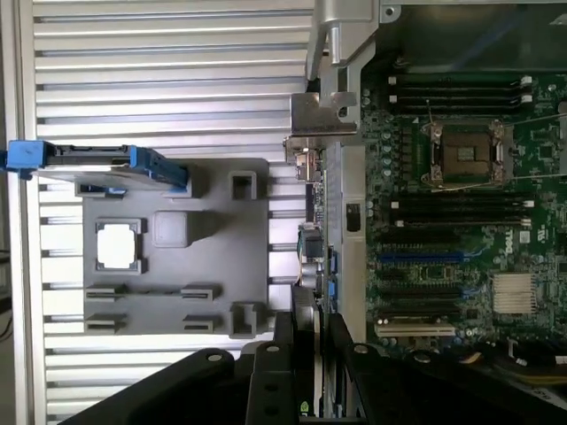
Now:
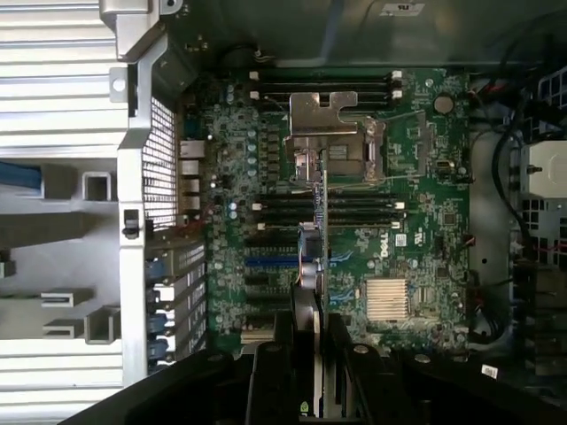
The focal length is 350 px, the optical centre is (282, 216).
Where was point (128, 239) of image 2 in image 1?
[350, 231]
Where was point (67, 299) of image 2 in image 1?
[206, 295]
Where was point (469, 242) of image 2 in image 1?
out of view
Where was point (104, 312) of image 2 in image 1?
[238, 308]
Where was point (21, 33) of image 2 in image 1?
[156, 40]
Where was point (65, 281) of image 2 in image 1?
[196, 278]
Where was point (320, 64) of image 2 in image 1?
[450, 70]
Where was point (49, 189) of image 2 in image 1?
[194, 188]
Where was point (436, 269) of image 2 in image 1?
[558, 265]
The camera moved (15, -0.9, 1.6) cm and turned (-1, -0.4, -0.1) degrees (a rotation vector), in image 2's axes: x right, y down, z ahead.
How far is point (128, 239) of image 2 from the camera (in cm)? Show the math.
In image 1: (350, 231)
Lens distortion: small
Without the rotation = (350, 231) rotated by (1, 0.4, 0.1) degrees = (352, 225)
Disparity in x = 352 − 128 = 224 px
Pixels from centre = 352 − 282 = 70 px
Depth = (focal length × move right − pixels from centre × move ahead) / disparity = (350 × 15 − 70 × 1.6) / 224 = (5250 − 112) / 224 = 5138 / 224 = 22.9 cm
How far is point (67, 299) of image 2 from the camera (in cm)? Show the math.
In image 1: (206, 295)
Lens distortion: small
Without the rotation = (206, 295) rotated by (1, 0.4, 0.1) degrees = (209, 288)
Disparity in x = 209 − 67 = 142 px
Pixels from centre = 209 − 282 = -73 px
Depth = (focal length × move right − pixels from centre × move ahead) / disparity = (350 × 15 − (-73) × 1.6) / 142 = (5250 − (-116.8)) / 142 = 5366.8 / 142 = 37.8 cm
